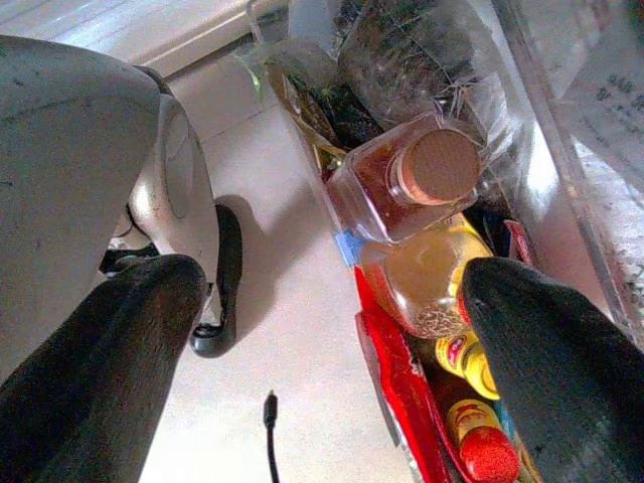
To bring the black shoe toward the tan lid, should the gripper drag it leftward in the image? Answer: no
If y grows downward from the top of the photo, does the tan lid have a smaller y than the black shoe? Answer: yes
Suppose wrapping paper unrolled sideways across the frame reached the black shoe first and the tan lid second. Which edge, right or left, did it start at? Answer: left
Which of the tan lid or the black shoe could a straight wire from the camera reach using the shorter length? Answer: the tan lid
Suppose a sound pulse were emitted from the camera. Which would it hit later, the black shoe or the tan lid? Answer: the black shoe
